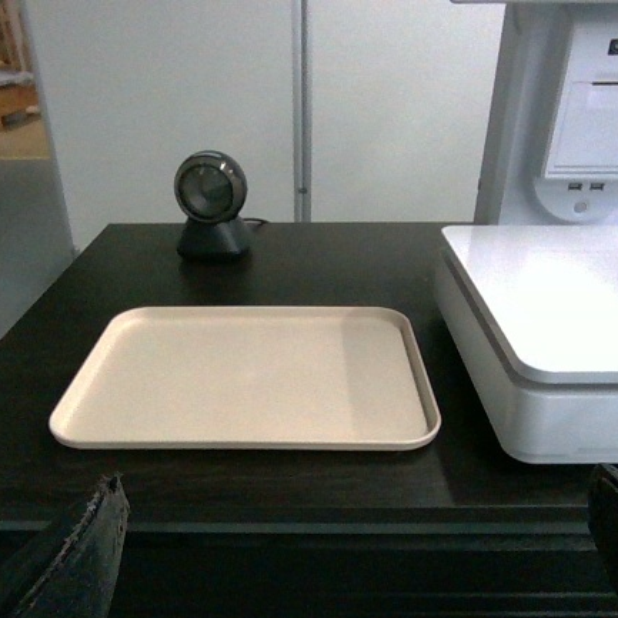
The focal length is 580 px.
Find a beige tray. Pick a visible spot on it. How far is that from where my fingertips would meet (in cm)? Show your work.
Where the fingertips would meet: pixel (354, 486), depth ≈ 10.0 cm
Beige tray: pixel (173, 377), depth ≈ 50.9 cm
Forward = object depth − fingertip depth = 50.9 − 10.0 = 40.9 cm
Right of the fingertips ≈ -12.5 cm
Down from the fingertips ≈ -0.4 cm
Straight-line distance = √(forward² + right² + down²) = √(40.9² + (-12.5)² + (-0.4)²) = 42.8 cm
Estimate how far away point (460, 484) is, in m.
0.40
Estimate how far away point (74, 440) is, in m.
0.42
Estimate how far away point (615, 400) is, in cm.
36.4
